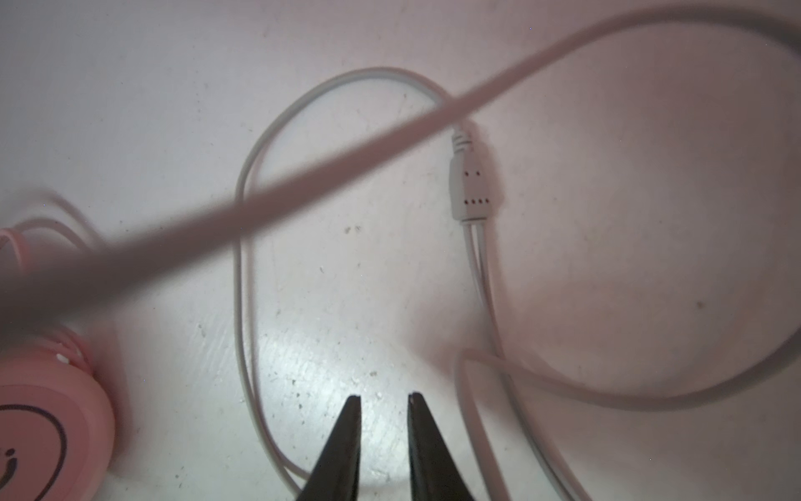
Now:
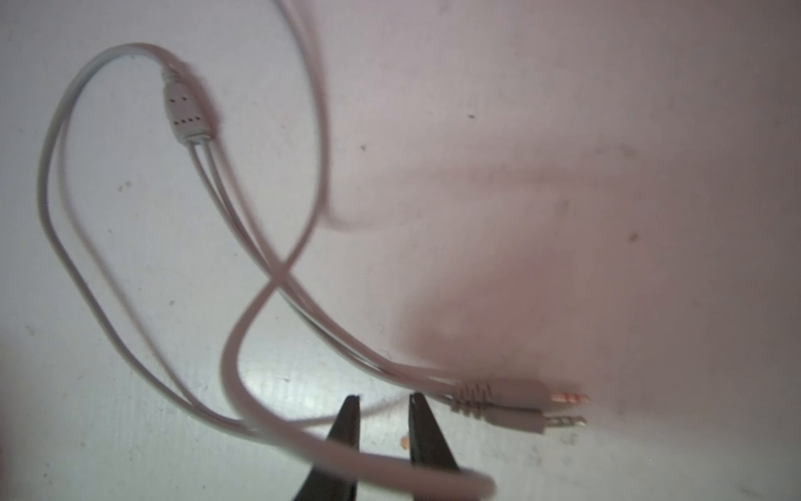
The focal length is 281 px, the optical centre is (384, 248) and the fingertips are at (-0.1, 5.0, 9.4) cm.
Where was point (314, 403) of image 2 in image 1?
out of view
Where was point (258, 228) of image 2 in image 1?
[510, 340]
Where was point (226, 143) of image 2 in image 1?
[499, 230]
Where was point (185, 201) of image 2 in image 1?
[426, 275]
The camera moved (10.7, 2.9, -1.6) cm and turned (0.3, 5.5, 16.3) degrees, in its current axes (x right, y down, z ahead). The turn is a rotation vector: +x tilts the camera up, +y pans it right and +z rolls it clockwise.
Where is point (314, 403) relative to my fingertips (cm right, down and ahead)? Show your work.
Same point in image 1: out of view, so can't triangulate
Depth ≈ 13.0 cm
Right of the camera ≈ -3.2 cm
Down from the camera ≈ 6.7 cm
Offset = (right, down, depth) − fingertips = (-3.2, 6.7, 13.0) − (-0.1, 5.0, 9.4) = (-3.1, 1.7, 3.6) cm
Is that point where the fingertips would close? no
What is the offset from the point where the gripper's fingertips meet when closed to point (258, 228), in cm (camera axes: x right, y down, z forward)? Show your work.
Same point in image 1: (510, 340)
Lens distortion: small
Without the rotation = (510, 340) rotated by (-0.3, -5.5, -16.3) degrees = (499, 304)
Shift in x = 499 − 258 = 241 px
Pixels from centre = 499 − 384 = 115 px
Depth = (focal length × move right − pixels from centre × move ahead) / shift = (281 × 10.7 − 115 × (-1.6)) / 241 = (3006.7 − (-184)) / 241 = 3190.7 / 241 = 13.2 cm
Right of the camera = (x − centre x) × depth / focal length = (258 − 384) × 13.2 / 281 = -5.9 cm
Down from the camera = (y − centre y) × depth / focal length = (228 − 248) × 13.2 / 281 = -0.9 cm
Offset = (right, down, depth) − fingertips = (-5.9, -0.9, 13.2) − (-0.1, 5.0, 9.4) = (-5.8, -5.9, 3.8) cm
Is that point where the fingertips would close? no
